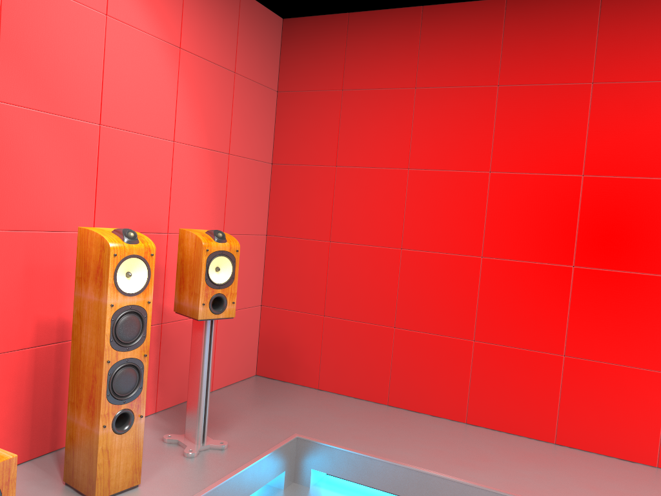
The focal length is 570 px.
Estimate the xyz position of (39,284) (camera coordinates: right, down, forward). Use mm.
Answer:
(-1245, 156, 2451)

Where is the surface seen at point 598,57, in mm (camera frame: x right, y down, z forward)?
(1446, -1028, 3085)

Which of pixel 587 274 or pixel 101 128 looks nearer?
pixel 101 128

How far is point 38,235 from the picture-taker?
242cm

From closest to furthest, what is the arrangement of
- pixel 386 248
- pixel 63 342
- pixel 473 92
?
1. pixel 63 342
2. pixel 473 92
3. pixel 386 248

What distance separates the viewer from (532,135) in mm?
3239

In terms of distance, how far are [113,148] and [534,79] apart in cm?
229

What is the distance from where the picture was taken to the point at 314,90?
3.85 metres

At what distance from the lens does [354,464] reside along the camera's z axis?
2.87 metres

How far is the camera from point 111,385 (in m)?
2.19

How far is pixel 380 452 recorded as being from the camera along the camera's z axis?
2891 millimetres

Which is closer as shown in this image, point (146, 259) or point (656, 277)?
point (146, 259)

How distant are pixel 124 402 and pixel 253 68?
231 cm

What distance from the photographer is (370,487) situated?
3038 mm

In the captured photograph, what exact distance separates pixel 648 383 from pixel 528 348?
615 mm

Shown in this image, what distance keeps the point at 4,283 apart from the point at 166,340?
1.05m

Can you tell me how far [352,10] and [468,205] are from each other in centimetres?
150

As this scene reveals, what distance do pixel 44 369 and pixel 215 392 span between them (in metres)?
1.28

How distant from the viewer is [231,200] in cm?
362

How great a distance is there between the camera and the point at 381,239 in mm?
3645

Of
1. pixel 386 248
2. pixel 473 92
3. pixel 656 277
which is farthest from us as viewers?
pixel 386 248

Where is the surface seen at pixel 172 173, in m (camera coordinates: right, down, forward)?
(-0.86, -0.41, 3.11)

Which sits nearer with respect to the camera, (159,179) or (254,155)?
(159,179)
